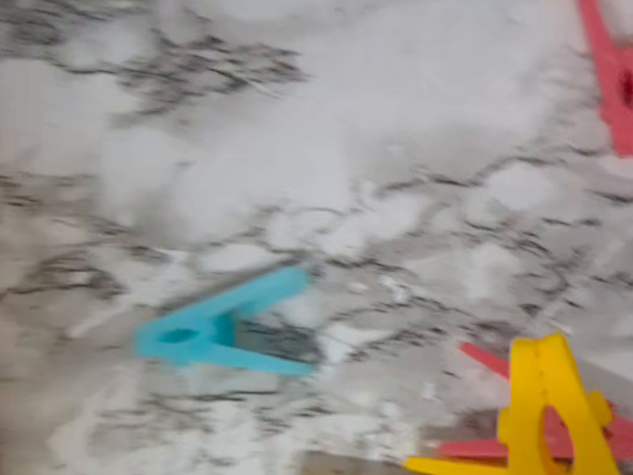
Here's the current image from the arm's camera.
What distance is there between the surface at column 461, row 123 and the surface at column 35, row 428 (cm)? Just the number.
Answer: 16.7
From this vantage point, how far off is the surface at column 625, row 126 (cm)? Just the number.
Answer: 15.7
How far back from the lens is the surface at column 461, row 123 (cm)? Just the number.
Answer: 19.3
